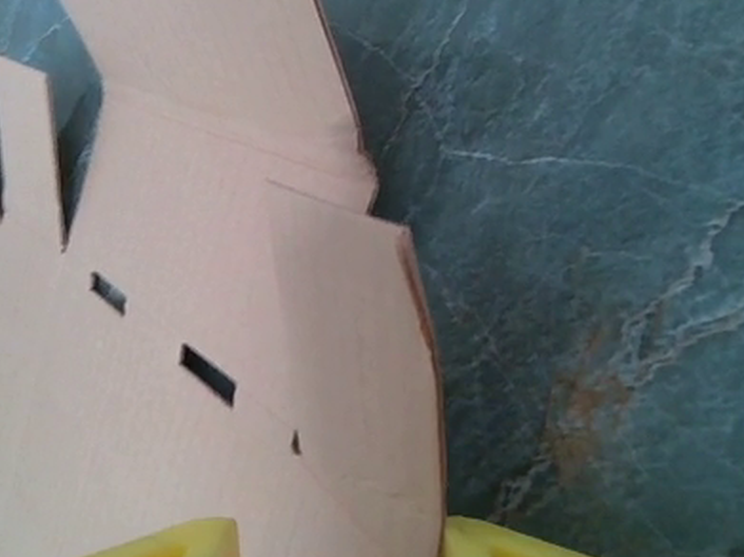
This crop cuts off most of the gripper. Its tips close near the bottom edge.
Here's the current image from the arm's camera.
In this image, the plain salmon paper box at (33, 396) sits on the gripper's left.
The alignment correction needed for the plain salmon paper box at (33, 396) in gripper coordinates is 7.7cm to the left and 3.9cm down.
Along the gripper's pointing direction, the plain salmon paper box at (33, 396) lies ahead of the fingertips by 8.7cm.
